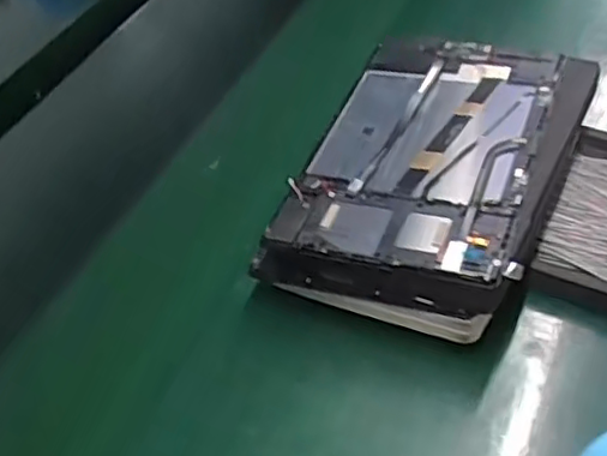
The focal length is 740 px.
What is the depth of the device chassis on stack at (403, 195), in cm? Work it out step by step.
Edge pixels: (480, 44), (376, 321)
Real size ≈ 21.5 cm
Apparent size = √((480 − 376)² + (321 − 44)²) = 296 px
Distance = focal length × real size ÷ apparent size = 740 × 21.5 ÷ 296 = 53.8 cm
